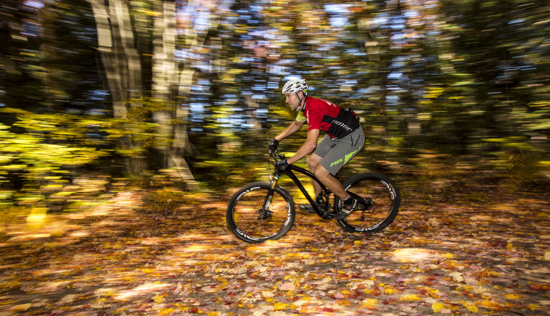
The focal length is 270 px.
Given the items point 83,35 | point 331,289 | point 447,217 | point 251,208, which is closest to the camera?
point 331,289

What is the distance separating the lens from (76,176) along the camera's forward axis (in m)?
5.42

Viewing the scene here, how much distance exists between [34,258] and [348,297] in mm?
4568

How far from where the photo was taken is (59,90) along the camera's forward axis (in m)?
5.82

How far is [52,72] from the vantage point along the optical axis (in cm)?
577

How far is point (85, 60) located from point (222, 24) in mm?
3261

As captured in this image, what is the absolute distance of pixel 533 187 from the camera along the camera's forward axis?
19.8 ft

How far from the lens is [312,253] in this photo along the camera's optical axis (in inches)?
153

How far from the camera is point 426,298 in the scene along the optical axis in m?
2.71

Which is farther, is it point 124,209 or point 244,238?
point 124,209

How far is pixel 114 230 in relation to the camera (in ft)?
16.6

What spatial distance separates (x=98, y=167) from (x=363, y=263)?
5.49 m

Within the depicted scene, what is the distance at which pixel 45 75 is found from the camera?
573cm

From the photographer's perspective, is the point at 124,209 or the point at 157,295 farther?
the point at 124,209

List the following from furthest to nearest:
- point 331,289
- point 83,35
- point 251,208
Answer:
point 83,35
point 251,208
point 331,289

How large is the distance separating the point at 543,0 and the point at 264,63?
5432 millimetres

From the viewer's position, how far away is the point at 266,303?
9.25 ft

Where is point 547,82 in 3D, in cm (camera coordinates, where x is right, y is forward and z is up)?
(523, 527, 146)

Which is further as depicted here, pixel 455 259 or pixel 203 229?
pixel 203 229

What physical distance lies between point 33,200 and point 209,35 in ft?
15.6

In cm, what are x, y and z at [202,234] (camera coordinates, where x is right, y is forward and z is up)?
(-127, 482, -134)

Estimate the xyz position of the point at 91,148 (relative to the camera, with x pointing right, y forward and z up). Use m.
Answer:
(-3.55, 5.31, 0.18)

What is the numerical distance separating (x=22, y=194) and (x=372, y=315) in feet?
20.5
